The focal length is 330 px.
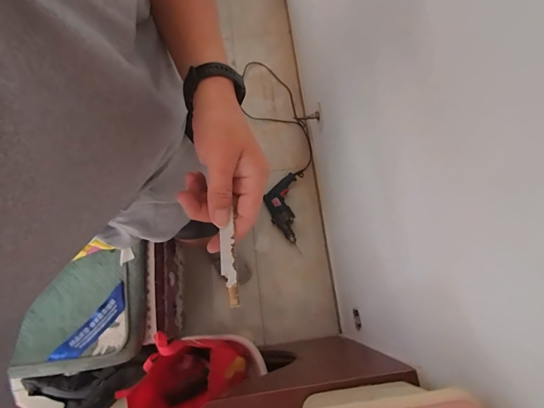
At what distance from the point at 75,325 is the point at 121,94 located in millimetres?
889

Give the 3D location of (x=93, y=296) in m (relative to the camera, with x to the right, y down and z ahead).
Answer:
(-0.527, 0.275, 0.995)

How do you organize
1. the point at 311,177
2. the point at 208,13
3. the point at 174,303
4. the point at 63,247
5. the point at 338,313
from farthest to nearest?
the point at 311,177
the point at 338,313
the point at 174,303
the point at 208,13
the point at 63,247

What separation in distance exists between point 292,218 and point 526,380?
1114mm

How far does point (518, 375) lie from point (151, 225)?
0.599 m

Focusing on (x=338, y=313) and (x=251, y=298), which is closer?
(x=338, y=313)

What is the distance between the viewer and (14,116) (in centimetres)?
23.3

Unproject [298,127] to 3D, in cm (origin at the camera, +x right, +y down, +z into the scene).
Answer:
(13.0, -37.2, 161.4)

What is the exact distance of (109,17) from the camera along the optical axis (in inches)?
10.53

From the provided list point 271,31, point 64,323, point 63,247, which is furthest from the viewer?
point 271,31

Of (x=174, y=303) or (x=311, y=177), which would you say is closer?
(x=174, y=303)

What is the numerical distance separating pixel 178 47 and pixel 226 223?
221 millimetres

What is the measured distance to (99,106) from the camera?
0.299 metres

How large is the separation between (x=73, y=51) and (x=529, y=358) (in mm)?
546

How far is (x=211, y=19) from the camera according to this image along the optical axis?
0.384 m

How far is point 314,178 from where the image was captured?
1505 mm

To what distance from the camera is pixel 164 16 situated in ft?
1.228

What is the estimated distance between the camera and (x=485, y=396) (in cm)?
38.4

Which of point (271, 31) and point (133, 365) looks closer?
point (133, 365)

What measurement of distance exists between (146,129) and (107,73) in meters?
0.086

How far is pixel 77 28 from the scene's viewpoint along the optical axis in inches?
9.48

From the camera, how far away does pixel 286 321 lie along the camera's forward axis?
4.984 ft

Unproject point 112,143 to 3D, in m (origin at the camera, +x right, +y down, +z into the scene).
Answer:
(-0.157, -0.059, 0.335)
